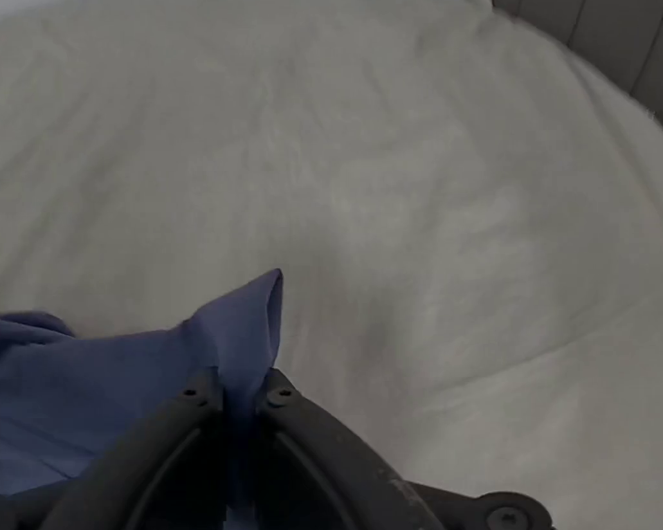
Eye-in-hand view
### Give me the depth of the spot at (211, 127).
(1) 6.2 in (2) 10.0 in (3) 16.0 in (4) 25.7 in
2

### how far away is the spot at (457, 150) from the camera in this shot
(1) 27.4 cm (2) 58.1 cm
1

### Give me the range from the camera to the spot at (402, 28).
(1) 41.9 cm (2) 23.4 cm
1

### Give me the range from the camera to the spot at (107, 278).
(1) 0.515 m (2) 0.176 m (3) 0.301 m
2

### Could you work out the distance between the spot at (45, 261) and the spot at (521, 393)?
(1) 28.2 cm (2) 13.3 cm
1

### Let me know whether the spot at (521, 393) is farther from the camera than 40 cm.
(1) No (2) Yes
1

